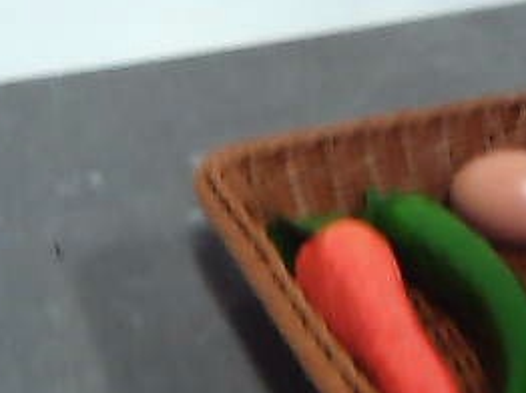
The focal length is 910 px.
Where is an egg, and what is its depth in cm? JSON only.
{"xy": [516, 195], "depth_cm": 40.9}
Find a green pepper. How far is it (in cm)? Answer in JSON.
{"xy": [454, 265], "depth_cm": 37.2}
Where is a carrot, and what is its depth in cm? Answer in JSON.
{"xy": [346, 265], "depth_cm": 35.7}
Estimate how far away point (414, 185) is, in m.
0.45
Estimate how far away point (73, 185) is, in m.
0.56
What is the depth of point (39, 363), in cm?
40.6
